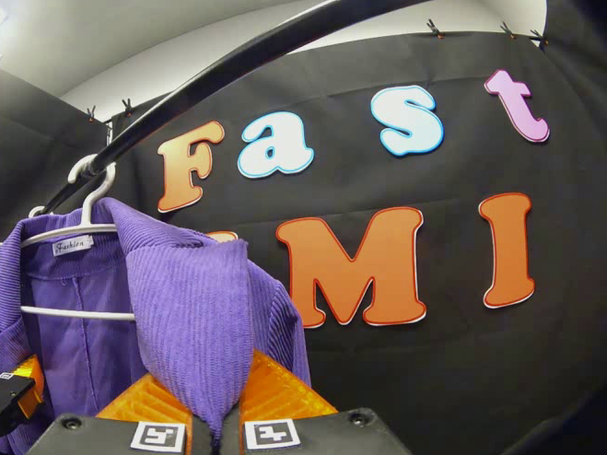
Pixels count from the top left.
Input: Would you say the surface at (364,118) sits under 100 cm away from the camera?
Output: yes
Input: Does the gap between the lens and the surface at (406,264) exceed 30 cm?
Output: yes
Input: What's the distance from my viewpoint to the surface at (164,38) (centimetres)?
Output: approx. 180.4 cm
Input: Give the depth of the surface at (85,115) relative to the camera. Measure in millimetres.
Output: approx. 996 mm
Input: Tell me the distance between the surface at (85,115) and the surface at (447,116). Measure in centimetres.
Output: approx. 146.8 cm
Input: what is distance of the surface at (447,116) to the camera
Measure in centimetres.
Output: approx. 74.2 cm
